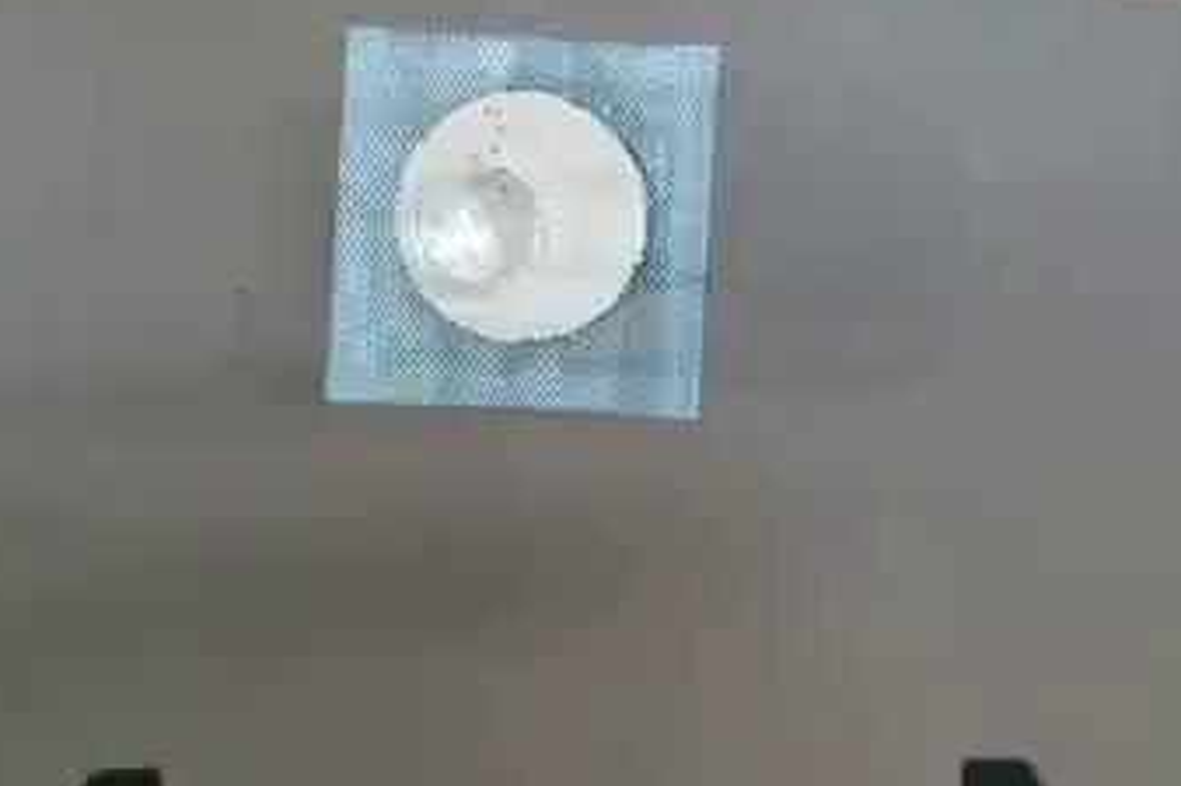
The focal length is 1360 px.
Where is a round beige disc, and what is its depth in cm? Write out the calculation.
Pixel: (518, 221)
Edge pixels: (396, 216), (644, 216)
Size in pixels = 644 - 396 = 248 px
Real size ~ 8.2 cm
Depth = focal length * real size / size in pixels = 1360 * 8.2 / 248 = 45.0 cm
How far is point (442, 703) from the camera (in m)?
0.597
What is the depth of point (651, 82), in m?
0.452
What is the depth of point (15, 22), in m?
0.582
